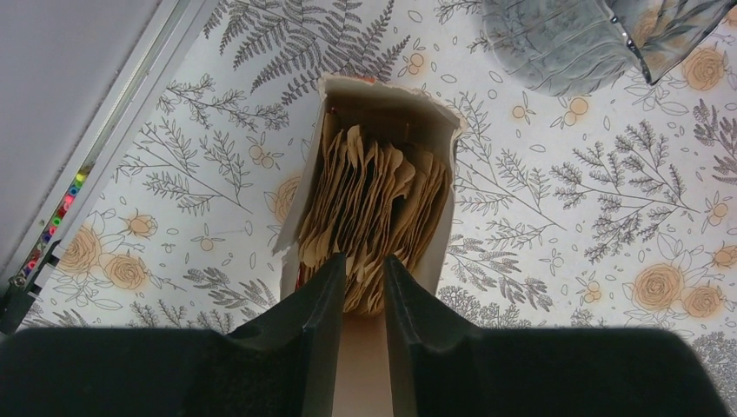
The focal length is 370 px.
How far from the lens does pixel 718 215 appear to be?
0.907ft

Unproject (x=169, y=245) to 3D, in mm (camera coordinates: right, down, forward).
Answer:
(-146, 24, 269)

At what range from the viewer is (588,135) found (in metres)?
0.261

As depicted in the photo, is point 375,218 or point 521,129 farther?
point 521,129

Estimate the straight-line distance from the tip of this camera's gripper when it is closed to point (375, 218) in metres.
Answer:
0.017

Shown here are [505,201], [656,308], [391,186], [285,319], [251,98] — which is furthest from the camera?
[656,308]

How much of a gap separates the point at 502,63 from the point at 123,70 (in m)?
0.280

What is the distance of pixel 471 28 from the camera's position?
243 mm

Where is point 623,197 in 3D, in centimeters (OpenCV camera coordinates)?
(18.6, -1.1, 27.1)

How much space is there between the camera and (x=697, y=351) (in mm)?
301

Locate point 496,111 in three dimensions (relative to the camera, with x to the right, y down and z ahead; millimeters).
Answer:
(87, -69, 255)

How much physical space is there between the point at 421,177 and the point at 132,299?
24.8 centimetres

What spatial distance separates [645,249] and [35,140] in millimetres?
482

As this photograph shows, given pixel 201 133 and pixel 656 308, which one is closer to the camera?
pixel 201 133

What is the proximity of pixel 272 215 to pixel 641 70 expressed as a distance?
22.6 centimetres

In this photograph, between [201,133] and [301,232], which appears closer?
[301,232]

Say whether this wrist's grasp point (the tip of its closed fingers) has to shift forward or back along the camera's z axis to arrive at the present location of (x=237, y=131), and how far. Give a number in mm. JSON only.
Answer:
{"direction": "forward", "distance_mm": 104}

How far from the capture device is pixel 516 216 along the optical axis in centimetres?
27.2

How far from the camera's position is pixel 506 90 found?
252 millimetres

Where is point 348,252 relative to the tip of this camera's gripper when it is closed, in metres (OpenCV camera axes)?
(-0.007, -0.002, 0.007)

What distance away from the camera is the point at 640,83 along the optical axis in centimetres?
25.4

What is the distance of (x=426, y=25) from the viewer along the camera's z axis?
24.2cm

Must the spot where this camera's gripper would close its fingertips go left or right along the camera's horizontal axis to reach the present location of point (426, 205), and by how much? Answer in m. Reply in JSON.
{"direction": "right", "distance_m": 0.025}

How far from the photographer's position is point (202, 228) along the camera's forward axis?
267 millimetres

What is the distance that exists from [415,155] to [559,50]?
11.0cm

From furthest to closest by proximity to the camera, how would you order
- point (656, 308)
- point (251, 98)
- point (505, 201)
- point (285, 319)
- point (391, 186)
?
1. point (656, 308)
2. point (505, 201)
3. point (251, 98)
4. point (391, 186)
5. point (285, 319)

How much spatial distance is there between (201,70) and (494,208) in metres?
0.222
